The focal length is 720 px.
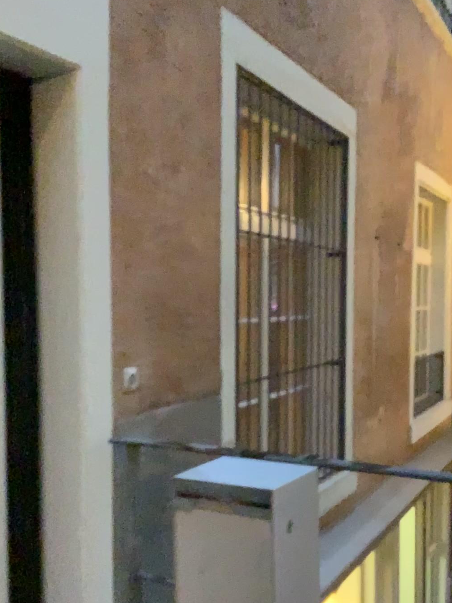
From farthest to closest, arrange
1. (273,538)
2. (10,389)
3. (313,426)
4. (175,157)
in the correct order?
(313,426) → (175,157) → (10,389) → (273,538)

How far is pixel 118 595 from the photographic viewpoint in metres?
2.44

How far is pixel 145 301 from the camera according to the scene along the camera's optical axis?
2.63 m

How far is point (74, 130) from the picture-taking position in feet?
7.65

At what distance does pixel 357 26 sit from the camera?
474 centimetres

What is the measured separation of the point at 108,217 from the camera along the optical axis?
7.95 ft

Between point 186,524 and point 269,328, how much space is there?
5.71 ft

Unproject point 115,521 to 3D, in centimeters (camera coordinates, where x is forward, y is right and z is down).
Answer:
(244, -38, 75)

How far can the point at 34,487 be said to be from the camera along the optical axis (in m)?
2.36

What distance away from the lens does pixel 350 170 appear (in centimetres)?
462

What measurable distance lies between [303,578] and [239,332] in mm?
1513

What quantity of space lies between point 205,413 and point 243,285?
635 millimetres

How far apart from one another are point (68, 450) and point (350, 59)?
3.29m

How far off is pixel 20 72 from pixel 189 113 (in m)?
0.76

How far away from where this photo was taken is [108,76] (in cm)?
244

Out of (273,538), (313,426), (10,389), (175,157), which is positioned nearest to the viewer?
(273,538)

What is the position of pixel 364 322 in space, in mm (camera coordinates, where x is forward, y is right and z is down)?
(4851, 933, 141)

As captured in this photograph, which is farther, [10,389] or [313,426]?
[313,426]

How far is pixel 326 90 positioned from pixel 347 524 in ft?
8.46

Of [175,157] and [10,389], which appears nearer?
[10,389]

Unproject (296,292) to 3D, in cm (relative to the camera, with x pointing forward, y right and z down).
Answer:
(387, 38, -5)

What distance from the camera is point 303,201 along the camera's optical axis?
3.96m
